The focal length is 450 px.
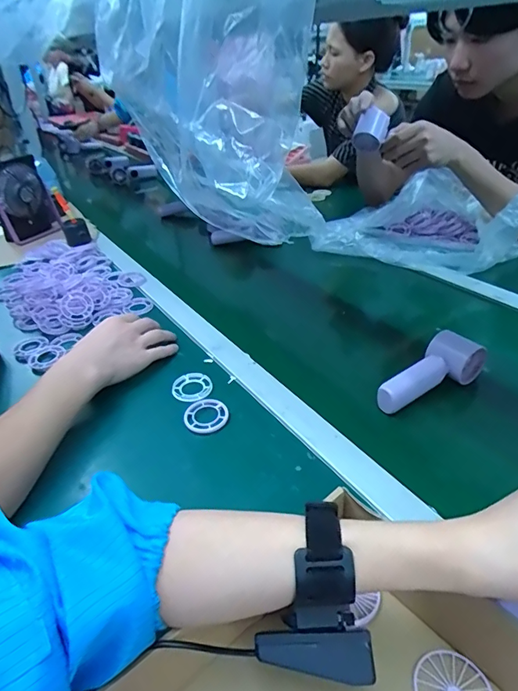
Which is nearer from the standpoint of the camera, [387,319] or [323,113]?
[387,319]

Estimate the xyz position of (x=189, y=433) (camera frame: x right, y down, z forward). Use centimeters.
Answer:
(-8.3, 10.4, 53.4)

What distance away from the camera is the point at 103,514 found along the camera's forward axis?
26.5cm

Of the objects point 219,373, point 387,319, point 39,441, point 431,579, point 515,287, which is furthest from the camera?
point 387,319

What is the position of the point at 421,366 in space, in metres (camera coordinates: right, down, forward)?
(0.201, 0.025, 0.557)

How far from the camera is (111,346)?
0.589m

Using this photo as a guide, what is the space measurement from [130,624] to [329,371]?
0.958m

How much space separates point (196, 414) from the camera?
1.810ft

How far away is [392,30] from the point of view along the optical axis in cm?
117.7

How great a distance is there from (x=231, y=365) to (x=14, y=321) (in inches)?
15.58

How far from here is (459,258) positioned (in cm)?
82.6

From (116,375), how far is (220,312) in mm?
1010

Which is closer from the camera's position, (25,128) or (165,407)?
(165,407)

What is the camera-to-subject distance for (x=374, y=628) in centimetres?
34.2

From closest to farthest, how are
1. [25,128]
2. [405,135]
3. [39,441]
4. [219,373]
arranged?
1. [39,441]
2. [219,373]
3. [405,135]
4. [25,128]

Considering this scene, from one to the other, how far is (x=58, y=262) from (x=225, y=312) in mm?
697

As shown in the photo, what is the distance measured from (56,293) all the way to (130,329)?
0.844 ft

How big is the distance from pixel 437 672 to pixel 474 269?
66.3cm

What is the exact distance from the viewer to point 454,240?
0.959m

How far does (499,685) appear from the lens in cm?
30.5

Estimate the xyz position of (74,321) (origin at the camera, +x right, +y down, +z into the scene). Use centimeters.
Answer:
(-30.8, -3.9, 75.3)

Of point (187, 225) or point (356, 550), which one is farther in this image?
point (187, 225)

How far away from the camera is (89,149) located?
2196 mm
